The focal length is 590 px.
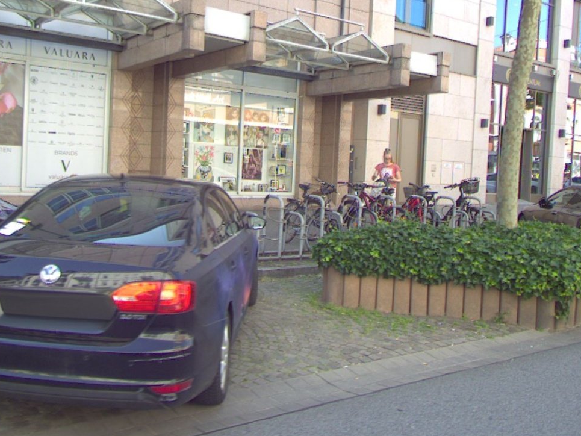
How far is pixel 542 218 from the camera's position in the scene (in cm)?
883

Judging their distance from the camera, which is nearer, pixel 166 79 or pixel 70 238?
pixel 70 238

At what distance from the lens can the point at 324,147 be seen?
17125 millimetres

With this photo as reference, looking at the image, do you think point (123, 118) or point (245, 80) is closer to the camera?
point (123, 118)

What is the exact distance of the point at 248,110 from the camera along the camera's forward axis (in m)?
15.8

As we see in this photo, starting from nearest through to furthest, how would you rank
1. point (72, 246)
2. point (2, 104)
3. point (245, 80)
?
1. point (72, 246)
2. point (2, 104)
3. point (245, 80)

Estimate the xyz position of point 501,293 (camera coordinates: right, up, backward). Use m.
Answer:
(2.25, -0.77, -6.73)

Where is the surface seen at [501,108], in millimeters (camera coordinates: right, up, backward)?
(2576, 1311, -7571)

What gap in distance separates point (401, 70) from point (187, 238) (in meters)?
10.9

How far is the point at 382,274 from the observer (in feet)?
22.3

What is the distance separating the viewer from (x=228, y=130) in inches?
609

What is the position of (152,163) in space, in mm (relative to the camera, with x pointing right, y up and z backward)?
(-3329, 1262, -13944)

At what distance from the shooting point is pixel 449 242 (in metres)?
6.70

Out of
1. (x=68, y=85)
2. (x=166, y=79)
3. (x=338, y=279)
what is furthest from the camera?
(x=166, y=79)

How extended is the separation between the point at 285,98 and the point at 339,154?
7.19ft

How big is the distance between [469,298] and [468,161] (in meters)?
14.8

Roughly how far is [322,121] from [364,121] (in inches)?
50.8

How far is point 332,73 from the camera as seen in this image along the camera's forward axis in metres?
15.0

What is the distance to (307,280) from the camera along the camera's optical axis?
804 centimetres

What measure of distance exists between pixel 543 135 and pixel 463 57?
5745 mm

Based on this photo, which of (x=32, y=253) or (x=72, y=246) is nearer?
(x=32, y=253)

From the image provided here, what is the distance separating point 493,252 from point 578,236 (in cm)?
128

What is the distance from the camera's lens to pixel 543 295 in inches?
265
